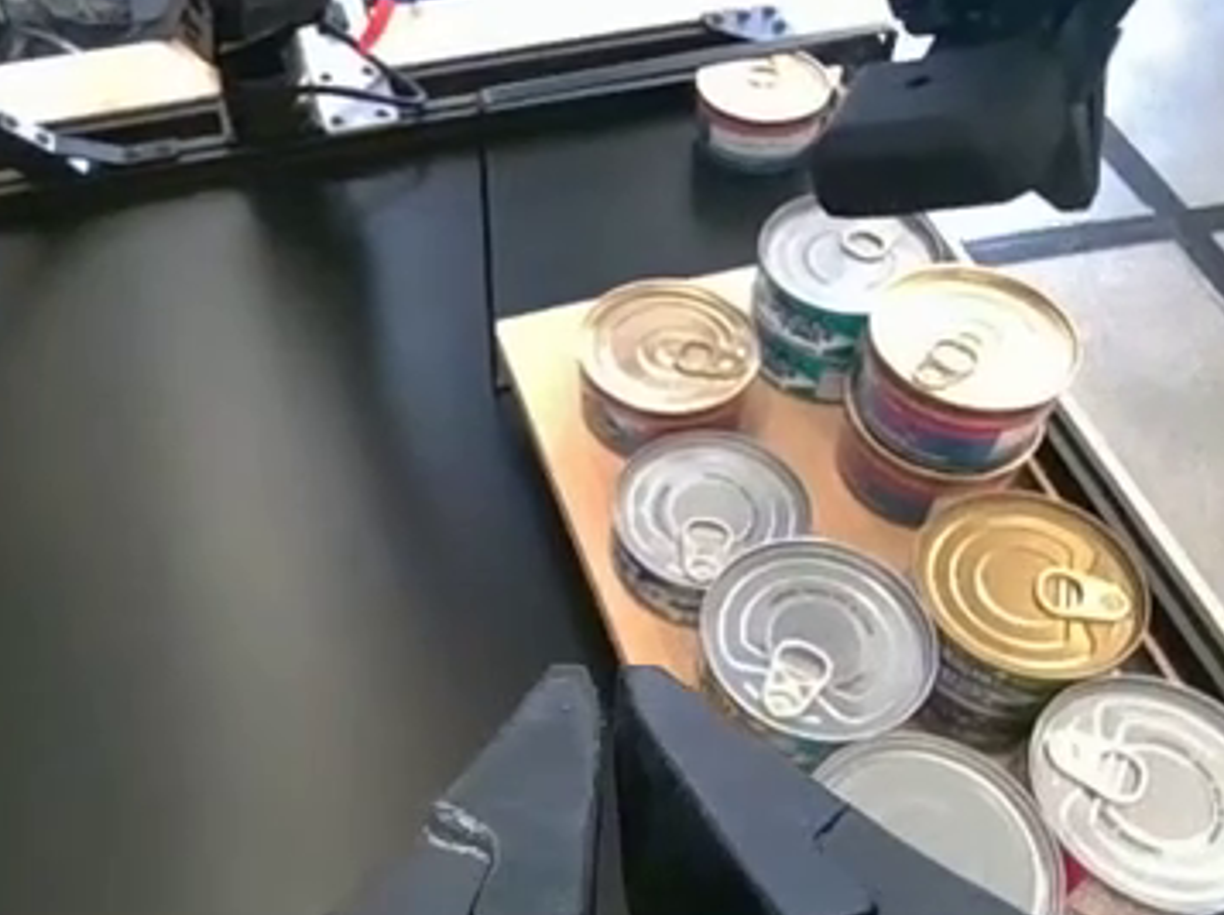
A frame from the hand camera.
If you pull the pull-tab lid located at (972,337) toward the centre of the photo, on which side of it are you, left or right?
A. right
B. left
B.
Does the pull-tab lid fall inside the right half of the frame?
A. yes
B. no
A.
